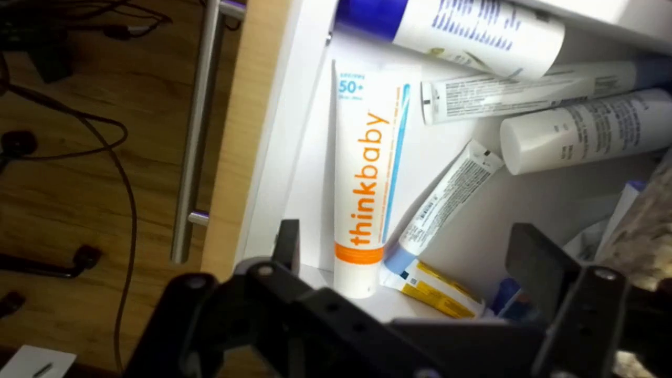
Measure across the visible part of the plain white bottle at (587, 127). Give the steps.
Real span ≈ 3.5 cm
Edge pixels: (583, 104), (593, 160)
Apparent span = sqrt((593 - 583)^2 + (160 - 104)^2) = 57 px
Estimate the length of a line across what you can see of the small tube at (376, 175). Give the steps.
Real span ≈ 16.5 cm
Edge pixels: (376, 286), (377, 66)
Apparent span = sqrt((377 - 376)^2 + (286 - 66)^2) = 220 px
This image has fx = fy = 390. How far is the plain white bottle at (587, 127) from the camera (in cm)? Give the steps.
Distance from the camera = focal length * real span / apparent span = 390 * 3.5 / 57 = 23.9 cm
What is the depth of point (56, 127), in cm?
102.4
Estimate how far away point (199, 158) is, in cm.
23.7
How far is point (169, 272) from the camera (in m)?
1.218
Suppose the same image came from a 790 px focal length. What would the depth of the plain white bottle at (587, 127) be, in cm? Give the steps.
Distance from the camera = focal length * real span / apparent span = 790 * 3.5 / 57 = 48.5 cm
